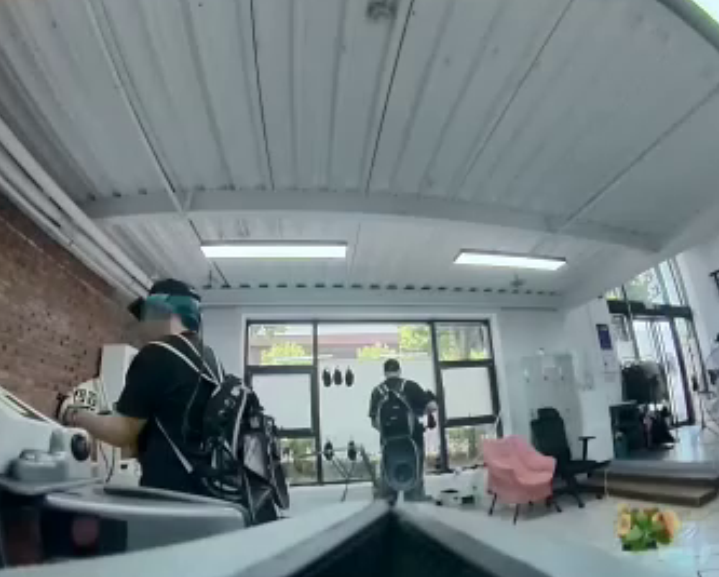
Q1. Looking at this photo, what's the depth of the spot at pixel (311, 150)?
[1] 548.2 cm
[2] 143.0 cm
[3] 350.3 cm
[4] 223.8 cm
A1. 4

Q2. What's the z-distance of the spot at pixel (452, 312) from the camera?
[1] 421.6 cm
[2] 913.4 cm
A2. 1

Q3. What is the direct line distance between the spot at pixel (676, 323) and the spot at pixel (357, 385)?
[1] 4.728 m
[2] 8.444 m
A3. 1

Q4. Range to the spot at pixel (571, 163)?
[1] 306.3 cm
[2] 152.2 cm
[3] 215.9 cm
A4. 3

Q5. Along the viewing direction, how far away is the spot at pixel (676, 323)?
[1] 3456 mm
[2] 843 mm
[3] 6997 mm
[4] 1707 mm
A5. 1

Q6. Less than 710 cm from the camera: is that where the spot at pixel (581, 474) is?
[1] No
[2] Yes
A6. 2

